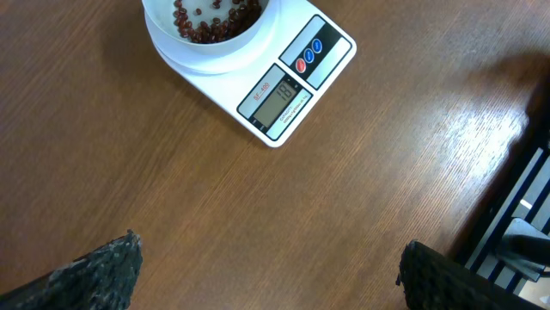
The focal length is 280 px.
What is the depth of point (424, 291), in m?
0.085
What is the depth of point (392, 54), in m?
0.328
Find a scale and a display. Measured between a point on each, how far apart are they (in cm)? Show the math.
Scale: at (266, 78), depth ≈ 30.2 cm
Display: at (276, 103), depth ≈ 30.3 cm
Gap across the image ≈ 2.9 cm
Depth gap = 30.3 - 30.2 = 0.1 cm
Distance = √(gap across the image² + depth gap²) = √(2.9² + 0.1²) = 2.9 cm
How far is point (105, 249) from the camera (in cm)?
7.8
